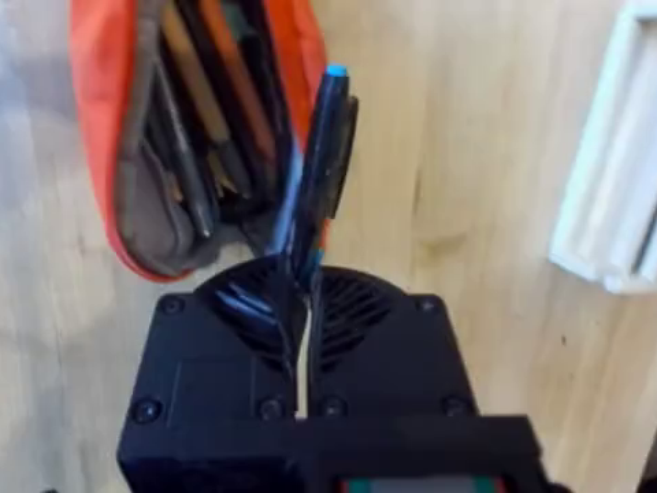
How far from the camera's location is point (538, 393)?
18.38 inches

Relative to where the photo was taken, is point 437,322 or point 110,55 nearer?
point 437,322

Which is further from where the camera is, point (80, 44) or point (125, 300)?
point (125, 300)

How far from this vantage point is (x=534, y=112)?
36.1 centimetres

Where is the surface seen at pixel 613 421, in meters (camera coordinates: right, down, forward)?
(0.287, 0.176, 0.527)

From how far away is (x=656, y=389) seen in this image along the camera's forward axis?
21.09 inches

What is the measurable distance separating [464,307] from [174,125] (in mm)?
262

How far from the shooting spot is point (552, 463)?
51.2cm

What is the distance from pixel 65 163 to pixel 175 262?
86 mm

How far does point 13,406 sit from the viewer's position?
0.290m

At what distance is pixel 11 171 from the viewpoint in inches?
9.81

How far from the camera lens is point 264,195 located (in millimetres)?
268

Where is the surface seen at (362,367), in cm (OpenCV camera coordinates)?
(0.8, 3.0, 12.5)

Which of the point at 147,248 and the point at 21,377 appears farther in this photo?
the point at 21,377

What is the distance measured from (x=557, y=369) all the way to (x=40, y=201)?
1.429 feet

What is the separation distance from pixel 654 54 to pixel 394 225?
216 millimetres

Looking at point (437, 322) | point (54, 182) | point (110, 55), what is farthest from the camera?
point (54, 182)

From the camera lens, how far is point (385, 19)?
11.72 inches

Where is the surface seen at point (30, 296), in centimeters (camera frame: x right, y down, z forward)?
(-16.8, 2.8, 27.3)

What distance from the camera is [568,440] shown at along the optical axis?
509 millimetres

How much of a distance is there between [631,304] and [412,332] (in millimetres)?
423

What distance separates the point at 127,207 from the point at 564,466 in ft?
1.667

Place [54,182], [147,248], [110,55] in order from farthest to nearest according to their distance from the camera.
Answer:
[54,182] → [147,248] → [110,55]
